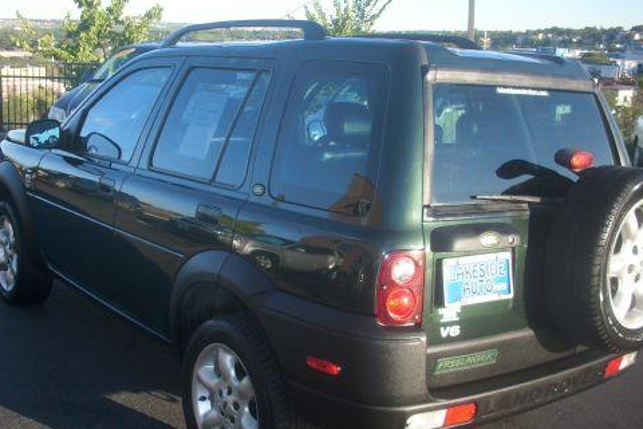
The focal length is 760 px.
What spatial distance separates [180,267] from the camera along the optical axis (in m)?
3.50

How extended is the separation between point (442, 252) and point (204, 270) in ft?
3.56

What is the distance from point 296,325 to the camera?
2.81 m

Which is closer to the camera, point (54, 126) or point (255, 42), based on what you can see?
point (255, 42)

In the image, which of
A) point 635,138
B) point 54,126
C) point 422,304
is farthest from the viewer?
point 635,138

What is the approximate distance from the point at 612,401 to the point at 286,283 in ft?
7.87

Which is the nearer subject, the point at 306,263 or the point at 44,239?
the point at 306,263

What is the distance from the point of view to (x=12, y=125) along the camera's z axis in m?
17.7

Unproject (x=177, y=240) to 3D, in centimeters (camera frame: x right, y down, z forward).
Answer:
(-67, 12, 353)

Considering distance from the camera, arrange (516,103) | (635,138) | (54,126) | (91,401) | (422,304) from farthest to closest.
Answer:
(635,138) → (54,126) → (91,401) → (516,103) → (422,304)

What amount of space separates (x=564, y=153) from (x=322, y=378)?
4.60 feet

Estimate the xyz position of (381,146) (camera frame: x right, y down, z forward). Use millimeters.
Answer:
(215, -245, 2777)

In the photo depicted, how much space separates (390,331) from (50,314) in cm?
350

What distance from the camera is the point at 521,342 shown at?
2995 millimetres

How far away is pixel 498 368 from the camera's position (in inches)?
116

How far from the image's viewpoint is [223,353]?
127 inches

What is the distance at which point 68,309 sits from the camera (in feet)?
18.2

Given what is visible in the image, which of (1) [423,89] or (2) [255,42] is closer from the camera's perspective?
(1) [423,89]

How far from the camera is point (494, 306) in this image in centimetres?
290

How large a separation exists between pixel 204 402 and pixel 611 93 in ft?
54.6

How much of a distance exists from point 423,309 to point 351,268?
294 mm

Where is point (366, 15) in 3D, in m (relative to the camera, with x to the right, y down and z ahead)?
(0.97, -4.31, 16.68)

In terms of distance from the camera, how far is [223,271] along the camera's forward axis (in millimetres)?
3170
